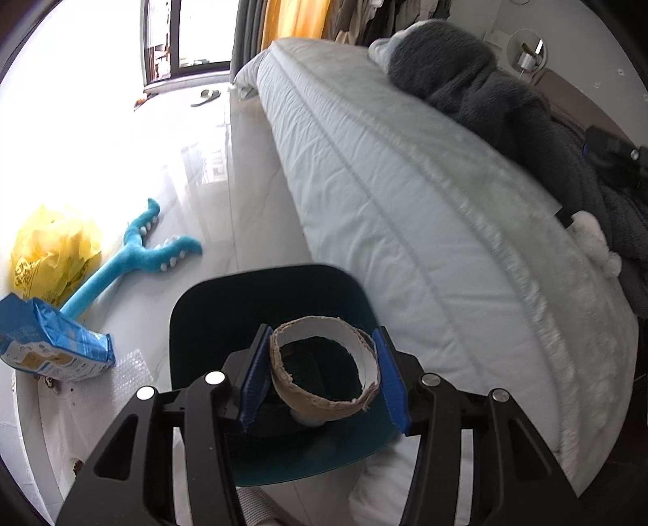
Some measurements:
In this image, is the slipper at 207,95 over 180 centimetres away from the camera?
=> No.
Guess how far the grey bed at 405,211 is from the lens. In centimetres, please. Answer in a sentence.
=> The z-distance from the camera to the grey bed at 405,211 is 20.8 centimetres.
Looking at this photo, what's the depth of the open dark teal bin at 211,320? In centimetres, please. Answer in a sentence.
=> The camera sees the open dark teal bin at 211,320 at a depth of 28.1 centimetres.
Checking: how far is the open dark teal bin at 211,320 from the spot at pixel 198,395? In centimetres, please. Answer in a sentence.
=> The open dark teal bin at 211,320 and the spot at pixel 198,395 sit about 23.9 centimetres from each other.
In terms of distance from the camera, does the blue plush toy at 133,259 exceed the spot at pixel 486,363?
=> Yes.
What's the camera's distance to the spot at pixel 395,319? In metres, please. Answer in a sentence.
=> The spot at pixel 395,319 sits 0.222 metres from the camera.
